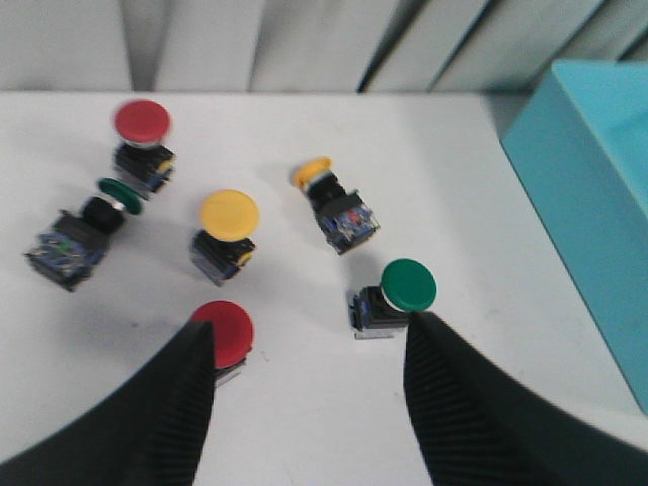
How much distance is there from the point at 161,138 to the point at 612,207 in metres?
0.356

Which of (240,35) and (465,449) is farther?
(240,35)

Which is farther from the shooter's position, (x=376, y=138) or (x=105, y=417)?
(x=376, y=138)

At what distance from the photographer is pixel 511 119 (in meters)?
0.566

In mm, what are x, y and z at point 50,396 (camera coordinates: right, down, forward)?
(-170, 109, 311)

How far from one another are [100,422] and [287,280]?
320 millimetres

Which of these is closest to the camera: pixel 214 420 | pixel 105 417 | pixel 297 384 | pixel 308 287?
pixel 105 417

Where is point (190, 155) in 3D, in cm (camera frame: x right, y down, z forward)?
(-11.6, -5.7, 43.2)

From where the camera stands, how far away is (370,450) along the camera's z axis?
0.343m

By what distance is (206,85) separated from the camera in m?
0.460

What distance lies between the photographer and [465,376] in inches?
3.37

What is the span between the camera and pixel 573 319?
442 millimetres

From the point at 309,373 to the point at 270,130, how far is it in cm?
22.8

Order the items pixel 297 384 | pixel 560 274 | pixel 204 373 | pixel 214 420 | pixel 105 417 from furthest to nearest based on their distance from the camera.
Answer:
pixel 560 274 > pixel 297 384 > pixel 214 420 > pixel 204 373 > pixel 105 417

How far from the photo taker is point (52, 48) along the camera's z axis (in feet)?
1.263

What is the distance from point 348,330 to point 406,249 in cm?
9.6

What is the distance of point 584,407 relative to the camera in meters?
0.401

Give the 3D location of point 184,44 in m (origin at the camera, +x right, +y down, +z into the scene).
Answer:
(-0.113, -0.144, 0.407)

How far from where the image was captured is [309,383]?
356mm

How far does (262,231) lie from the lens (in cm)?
41.1

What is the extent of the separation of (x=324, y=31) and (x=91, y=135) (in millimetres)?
215

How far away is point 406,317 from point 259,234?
0.452 feet
